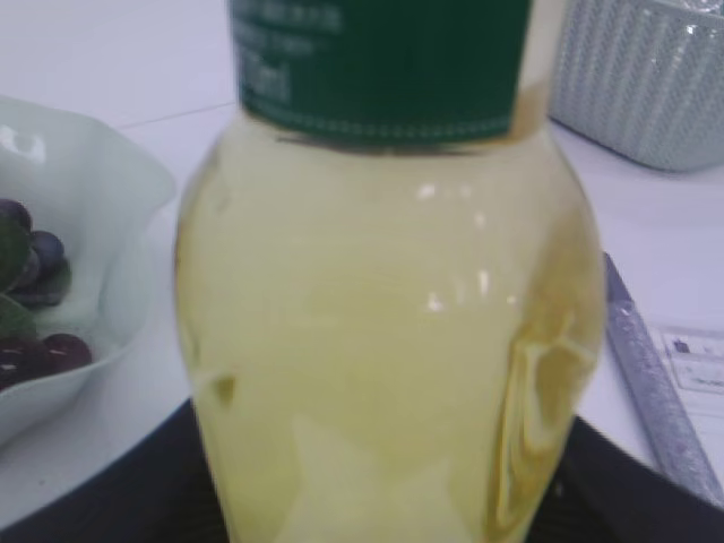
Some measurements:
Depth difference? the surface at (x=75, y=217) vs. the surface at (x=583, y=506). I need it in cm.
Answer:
19.6 cm
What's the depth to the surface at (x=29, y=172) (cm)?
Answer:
26.0 cm
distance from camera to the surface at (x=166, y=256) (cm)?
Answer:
26.3 cm
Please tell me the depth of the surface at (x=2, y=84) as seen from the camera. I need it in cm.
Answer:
37.9 cm
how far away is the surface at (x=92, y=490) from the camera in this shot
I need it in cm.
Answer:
7.3 cm
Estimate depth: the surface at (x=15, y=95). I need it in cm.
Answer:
36.8 cm
